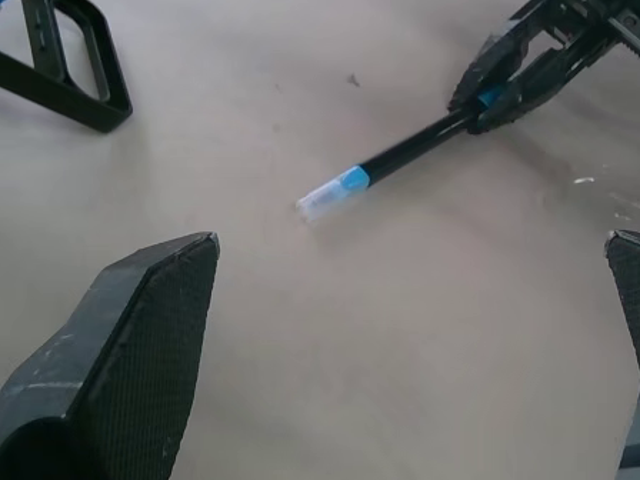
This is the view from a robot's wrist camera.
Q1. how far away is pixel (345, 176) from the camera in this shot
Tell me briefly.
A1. 0.235 metres, roughly.

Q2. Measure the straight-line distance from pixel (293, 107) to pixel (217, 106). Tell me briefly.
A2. Close to 0.033 metres.

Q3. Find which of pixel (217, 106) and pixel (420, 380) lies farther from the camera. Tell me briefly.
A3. Pixel (217, 106) is further.

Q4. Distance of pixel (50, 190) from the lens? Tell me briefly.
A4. 0.216 metres or so.

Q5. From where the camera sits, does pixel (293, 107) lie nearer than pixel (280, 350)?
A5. nope

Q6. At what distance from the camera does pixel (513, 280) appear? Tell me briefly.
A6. About 0.221 metres from the camera.

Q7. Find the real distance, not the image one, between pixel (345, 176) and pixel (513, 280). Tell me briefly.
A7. Around 0.080 metres.

